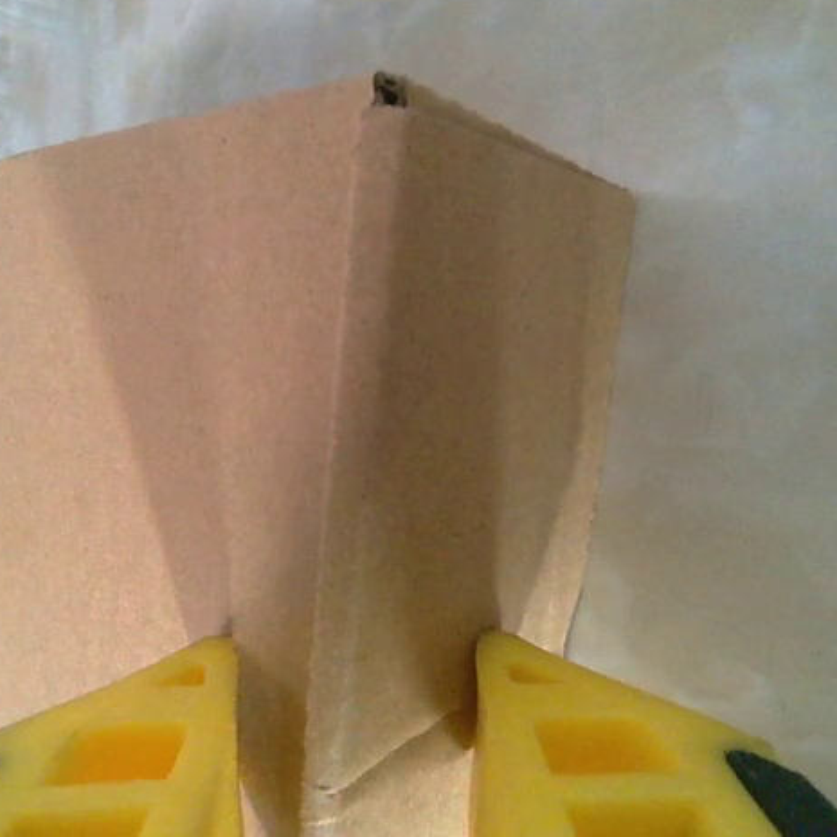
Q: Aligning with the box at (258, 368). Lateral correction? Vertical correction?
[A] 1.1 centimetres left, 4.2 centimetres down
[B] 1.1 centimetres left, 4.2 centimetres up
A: [B] 1.1 centimetres left, 4.2 centimetres up
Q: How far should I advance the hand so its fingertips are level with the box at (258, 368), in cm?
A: 0.5 centimetres
